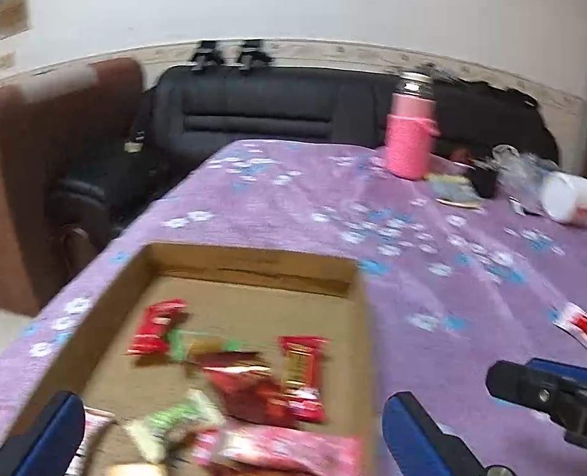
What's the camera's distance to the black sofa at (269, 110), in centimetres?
154.3 cm.
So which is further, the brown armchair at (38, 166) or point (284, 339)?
The brown armchair at (38, 166).
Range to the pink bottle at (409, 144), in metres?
0.639 m.
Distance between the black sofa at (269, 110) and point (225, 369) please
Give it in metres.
1.447 m.
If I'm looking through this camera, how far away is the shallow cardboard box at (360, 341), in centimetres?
28.1 cm.
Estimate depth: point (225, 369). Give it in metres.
0.236 m.
